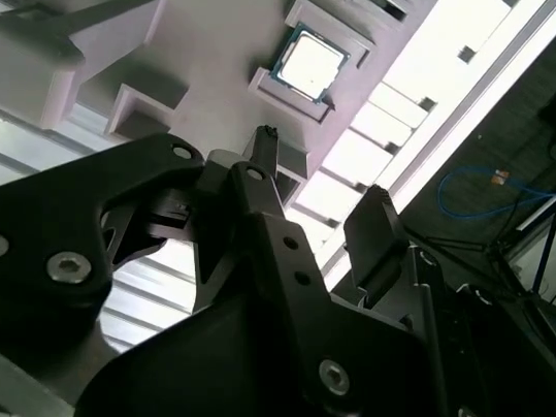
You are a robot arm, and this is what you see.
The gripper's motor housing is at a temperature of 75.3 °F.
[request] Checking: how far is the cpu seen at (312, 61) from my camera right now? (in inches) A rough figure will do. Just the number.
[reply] 10
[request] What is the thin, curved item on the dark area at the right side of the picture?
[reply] A blue cable
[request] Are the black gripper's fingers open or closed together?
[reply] Open
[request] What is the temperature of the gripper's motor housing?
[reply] The gripper's motor housing is at 75.3 °F.
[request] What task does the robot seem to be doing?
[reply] It seems to be picking up or placing a computer processor in a fixture.
